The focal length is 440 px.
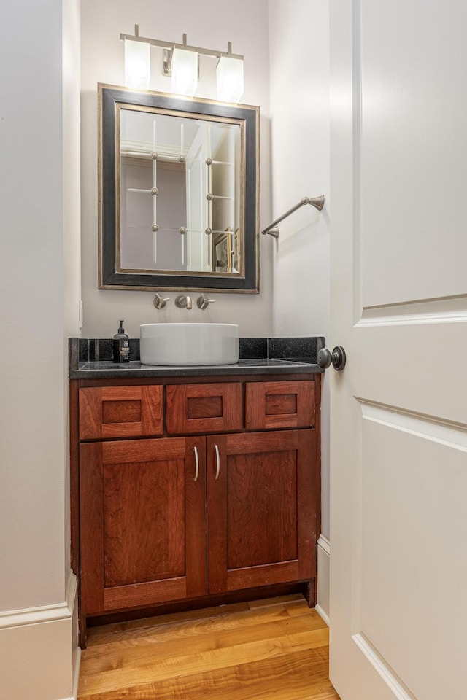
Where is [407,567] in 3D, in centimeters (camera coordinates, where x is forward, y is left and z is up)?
(82, -32, -41)

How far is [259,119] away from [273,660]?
2132 mm

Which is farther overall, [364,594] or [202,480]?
[202,480]

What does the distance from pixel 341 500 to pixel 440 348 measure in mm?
506

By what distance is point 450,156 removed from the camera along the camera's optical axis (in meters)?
0.68

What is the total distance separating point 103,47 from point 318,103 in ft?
3.27

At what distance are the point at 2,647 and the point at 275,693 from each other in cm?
71

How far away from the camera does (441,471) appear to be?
725 millimetres

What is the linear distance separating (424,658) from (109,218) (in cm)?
179

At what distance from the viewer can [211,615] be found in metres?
1.50

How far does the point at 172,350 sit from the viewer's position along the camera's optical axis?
4.98 ft

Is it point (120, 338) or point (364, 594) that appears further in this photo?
point (120, 338)

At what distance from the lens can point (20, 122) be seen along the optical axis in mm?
1110

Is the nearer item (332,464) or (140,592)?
(332,464)

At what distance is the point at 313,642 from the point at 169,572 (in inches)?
19.5

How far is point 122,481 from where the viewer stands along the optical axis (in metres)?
1.38

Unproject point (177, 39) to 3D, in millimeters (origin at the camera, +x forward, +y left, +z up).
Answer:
(1997, 253, 1413)

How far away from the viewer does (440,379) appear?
2.36 feet

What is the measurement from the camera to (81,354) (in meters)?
1.77

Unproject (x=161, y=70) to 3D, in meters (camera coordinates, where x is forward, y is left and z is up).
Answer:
(1.96, 0.32, 1.25)

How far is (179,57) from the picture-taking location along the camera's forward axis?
1907 mm

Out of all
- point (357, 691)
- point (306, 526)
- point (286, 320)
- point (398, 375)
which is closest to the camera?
point (398, 375)

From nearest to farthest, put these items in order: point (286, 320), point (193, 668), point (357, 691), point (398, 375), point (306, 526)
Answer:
point (398, 375)
point (357, 691)
point (193, 668)
point (306, 526)
point (286, 320)
